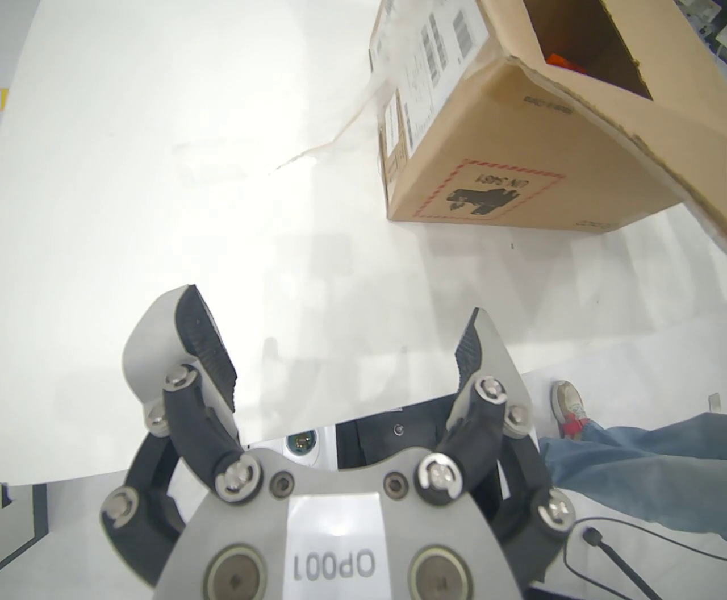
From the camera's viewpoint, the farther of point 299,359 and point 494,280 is point 494,280.
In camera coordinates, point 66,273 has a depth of 212 millimeters.
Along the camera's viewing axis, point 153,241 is 235 millimeters out.
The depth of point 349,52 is 318 millimeters.
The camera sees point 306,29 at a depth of 312 millimeters.
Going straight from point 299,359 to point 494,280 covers 225 millimeters.
